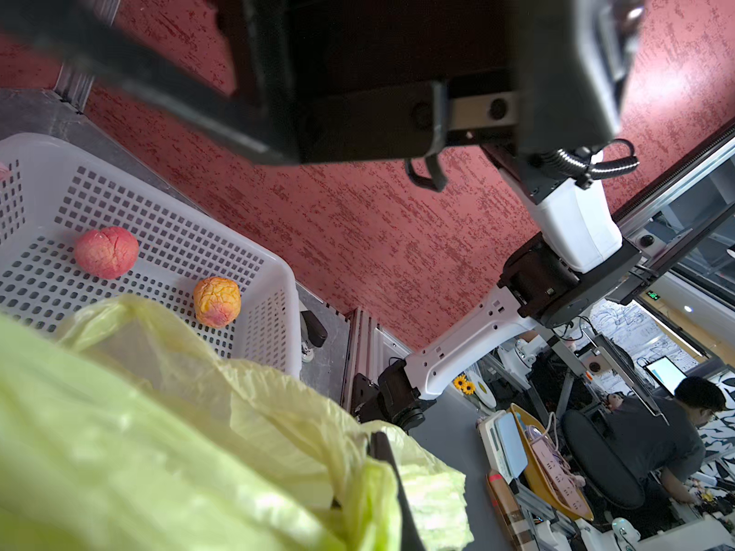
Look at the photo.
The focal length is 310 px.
[request] how much further forward from fingertips to the peach at (107, 249)
In metres, please. Digits only.
[reply] 0.279
[request] Please report the left/right offset of the peach at (107, 249) from the gripper. In metres, please. Digits only. Use signs: + is right.
[reply] -0.311
